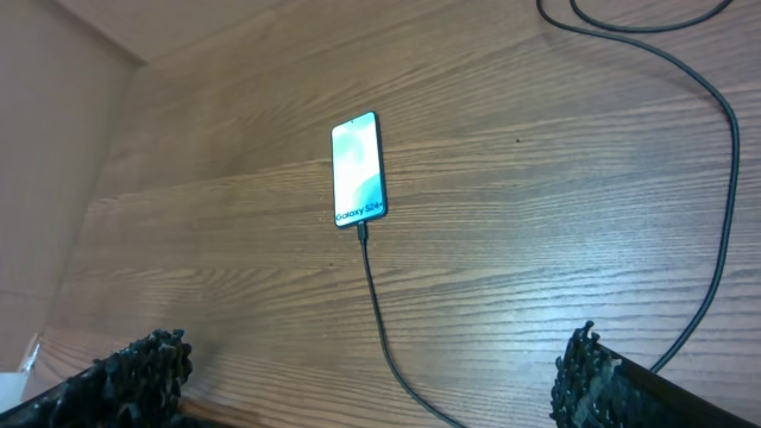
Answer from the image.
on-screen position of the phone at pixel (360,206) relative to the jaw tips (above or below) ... above
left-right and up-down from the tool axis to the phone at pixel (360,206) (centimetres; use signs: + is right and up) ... -2.3, -12.8
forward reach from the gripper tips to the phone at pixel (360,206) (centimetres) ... 38.4
